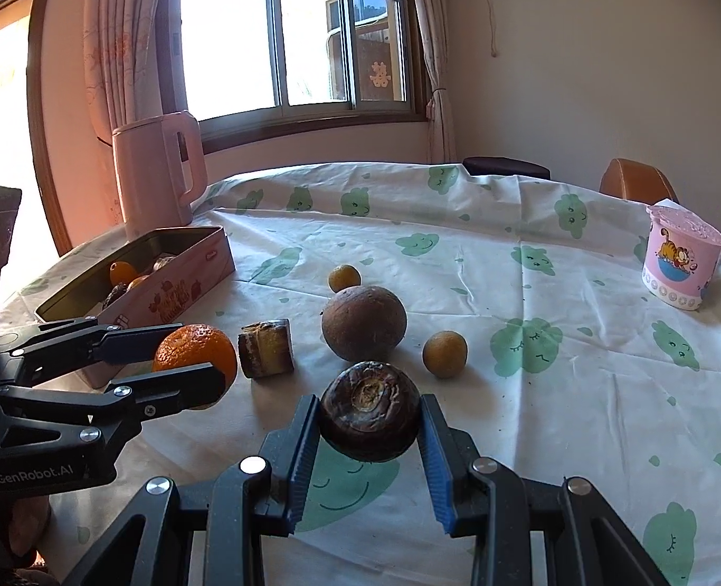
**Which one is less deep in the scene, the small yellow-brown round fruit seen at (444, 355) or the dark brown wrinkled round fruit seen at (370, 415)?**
dark brown wrinkled round fruit

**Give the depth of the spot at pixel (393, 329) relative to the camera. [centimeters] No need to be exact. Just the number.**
18

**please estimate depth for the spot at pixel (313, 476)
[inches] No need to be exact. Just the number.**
5

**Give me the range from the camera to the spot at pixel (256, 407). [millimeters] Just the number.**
168

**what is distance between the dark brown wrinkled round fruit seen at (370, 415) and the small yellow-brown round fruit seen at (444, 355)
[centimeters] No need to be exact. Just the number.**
8

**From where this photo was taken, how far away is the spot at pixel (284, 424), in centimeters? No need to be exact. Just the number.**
16

